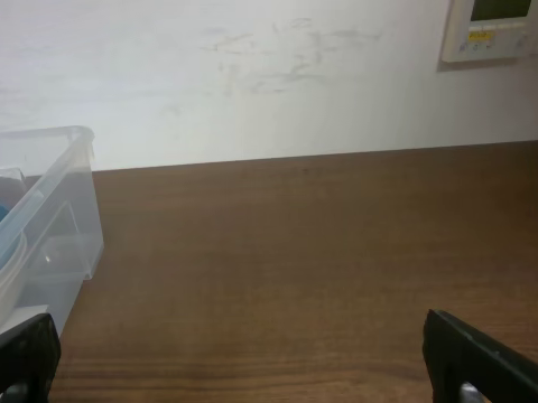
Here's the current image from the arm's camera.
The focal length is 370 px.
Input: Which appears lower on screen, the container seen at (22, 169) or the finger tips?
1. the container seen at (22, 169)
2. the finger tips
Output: 2.
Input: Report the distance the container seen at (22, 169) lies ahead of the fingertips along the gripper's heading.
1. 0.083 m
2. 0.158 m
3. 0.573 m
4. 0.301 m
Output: 4.
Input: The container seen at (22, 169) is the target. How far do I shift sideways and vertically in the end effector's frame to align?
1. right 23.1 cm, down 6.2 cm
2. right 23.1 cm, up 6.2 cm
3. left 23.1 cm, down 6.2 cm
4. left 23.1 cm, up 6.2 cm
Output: 3.
